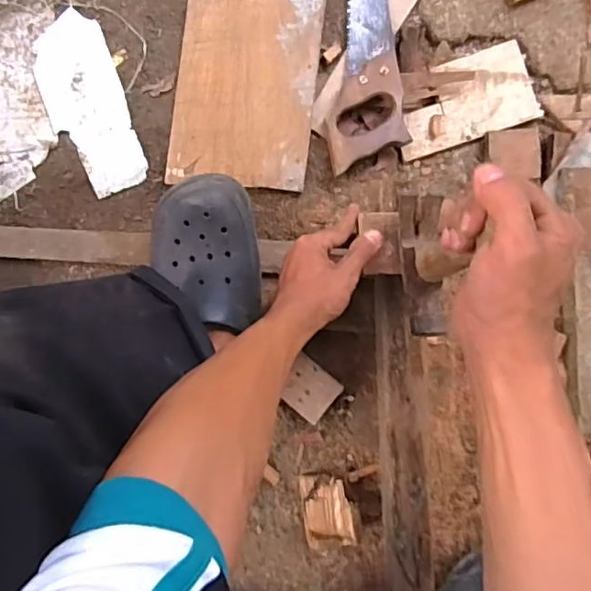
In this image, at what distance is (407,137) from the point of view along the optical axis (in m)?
0.683

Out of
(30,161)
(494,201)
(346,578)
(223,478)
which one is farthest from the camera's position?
(346,578)

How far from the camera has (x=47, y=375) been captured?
0.868 feet

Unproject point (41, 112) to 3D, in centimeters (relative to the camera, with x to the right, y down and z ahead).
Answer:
(-32.7, -23.6, 65.6)

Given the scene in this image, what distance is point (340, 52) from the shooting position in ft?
2.252

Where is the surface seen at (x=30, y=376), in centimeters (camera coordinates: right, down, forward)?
(-12.2, 3.6, 24.9)

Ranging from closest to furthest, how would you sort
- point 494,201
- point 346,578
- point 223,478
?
point 223,478 < point 494,201 < point 346,578

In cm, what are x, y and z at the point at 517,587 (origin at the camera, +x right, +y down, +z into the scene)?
(10.6, 14.2, 33.3)

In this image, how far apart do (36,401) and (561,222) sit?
299mm

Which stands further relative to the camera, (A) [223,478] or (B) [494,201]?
(B) [494,201]

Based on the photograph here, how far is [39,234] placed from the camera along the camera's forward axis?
643 mm

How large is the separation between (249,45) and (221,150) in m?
0.137

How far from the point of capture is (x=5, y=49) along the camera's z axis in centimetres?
64.4

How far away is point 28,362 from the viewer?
0.823 feet

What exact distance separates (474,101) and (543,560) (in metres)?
0.544

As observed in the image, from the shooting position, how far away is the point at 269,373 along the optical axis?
1.319 ft

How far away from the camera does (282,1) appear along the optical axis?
0.665m

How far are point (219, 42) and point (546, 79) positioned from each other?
0.405m

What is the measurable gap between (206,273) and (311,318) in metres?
0.146

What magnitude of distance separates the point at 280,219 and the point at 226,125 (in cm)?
13.6

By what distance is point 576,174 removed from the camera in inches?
28.09

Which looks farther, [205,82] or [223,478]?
[205,82]
